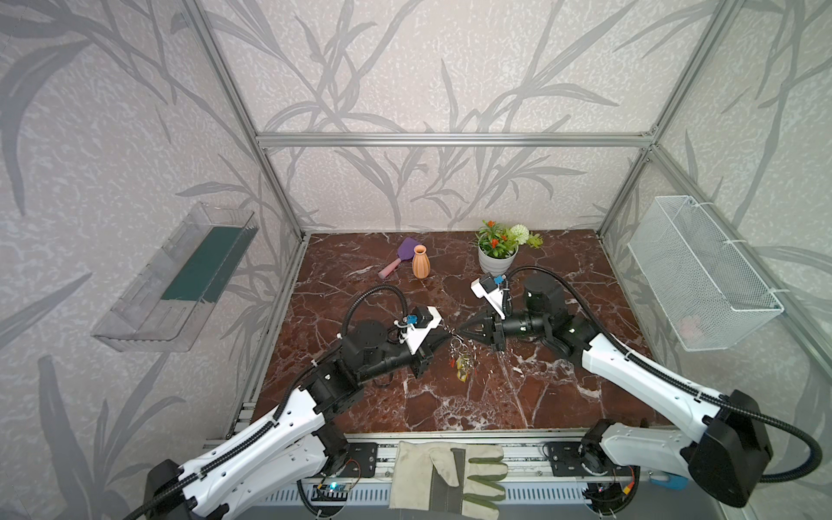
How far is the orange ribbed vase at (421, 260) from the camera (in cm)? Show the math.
Real span: about 12.7 cm
Edge pixels: (421, 242), (421, 279)
Apparent span = 279 - 242 = 37 px
Focal length: about 320 px
Depth = focal length * real span / apparent span = 320 * 12.7 / 37 = 109.8 cm
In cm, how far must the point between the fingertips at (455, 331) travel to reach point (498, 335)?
9.9
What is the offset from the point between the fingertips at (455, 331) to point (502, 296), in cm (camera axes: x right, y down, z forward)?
9.1, -8.0, -3.9
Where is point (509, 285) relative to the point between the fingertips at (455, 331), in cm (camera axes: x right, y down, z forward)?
10.5, -10.1, -4.1
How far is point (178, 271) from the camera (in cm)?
69.6
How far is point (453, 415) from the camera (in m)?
0.818
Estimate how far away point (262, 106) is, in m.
0.897
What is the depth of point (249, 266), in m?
0.968
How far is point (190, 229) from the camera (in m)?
0.729
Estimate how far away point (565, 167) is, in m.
1.064
